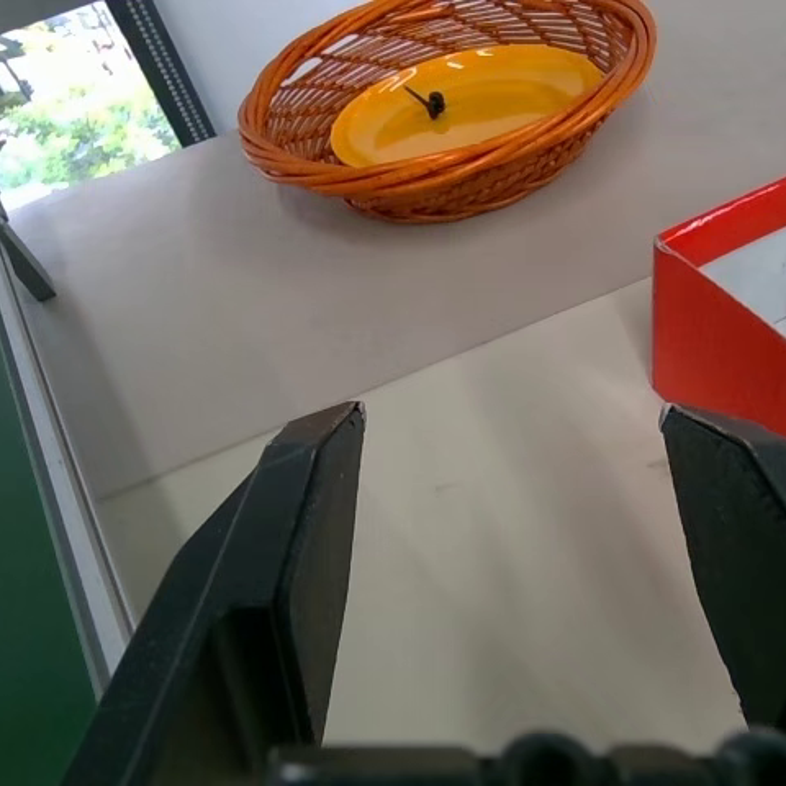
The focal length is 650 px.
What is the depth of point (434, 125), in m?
0.455
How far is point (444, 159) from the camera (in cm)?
33.7
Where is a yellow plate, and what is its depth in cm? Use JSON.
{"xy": [500, 89], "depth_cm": 46.4}
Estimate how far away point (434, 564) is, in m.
0.251
